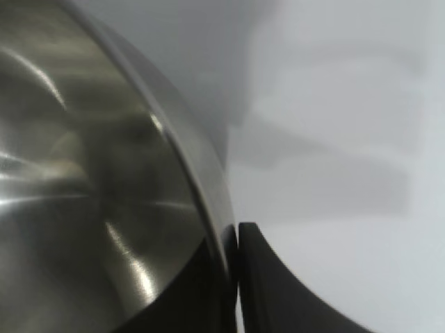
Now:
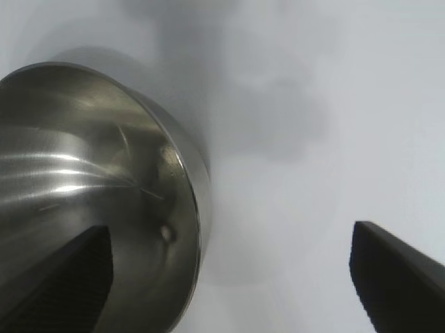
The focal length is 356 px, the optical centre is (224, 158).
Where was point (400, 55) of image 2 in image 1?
out of view
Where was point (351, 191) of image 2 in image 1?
[324, 164]
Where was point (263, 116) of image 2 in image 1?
[201, 59]
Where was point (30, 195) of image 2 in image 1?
out of view
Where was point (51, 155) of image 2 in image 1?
out of view
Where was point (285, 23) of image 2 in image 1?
out of view
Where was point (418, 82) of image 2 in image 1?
out of view
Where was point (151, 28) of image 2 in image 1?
out of view
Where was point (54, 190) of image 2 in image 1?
out of view
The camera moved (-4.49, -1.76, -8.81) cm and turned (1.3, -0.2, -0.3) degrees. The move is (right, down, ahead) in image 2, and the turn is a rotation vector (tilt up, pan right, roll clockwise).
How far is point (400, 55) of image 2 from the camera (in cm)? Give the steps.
Match in image 1: out of view, so can't triangulate
Depth by eye ≈ 26.3 cm
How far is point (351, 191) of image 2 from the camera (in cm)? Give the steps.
Match in image 1: (324, 164)
Lens distortion: small
With the camera's turn undone = (324, 164) rotated by (-1.3, 0.2, 0.3) degrees = (325, 173)
Parallax in x = 325 - 351 = -26 px
Pixels from centre = 325 - 224 = 101 px
Depth = (focal length * move right - pixels from centre * move ahead) / parallax = (356 * (-4.49) - 101 * (-8.81)) / (-26) = (-1598.44 - (-889.81)) / (-26) = -708.63 / (-26) = 27.3 cm
